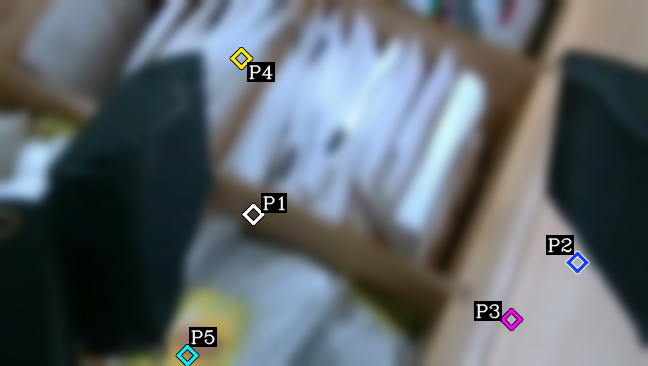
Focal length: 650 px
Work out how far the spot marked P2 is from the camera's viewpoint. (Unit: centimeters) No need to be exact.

The spot marked P2 appears at a camera distance of 23cm.

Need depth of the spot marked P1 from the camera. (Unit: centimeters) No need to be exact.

The spot marked P1 lies at roughly 17cm from the camera.

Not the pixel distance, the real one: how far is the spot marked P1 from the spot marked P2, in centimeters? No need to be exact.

Straight-line distance, the spot marked P1 to the spot marked P2: 13cm.

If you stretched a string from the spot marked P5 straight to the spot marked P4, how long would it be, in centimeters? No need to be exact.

The vector from the spot marked P5 to the spot marked P4 has a length of 8cm.

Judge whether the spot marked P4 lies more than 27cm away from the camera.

nope

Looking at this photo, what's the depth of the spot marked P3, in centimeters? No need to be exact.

The distance from the camera to the spot marked P3 is 22cm.

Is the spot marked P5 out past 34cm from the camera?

nope

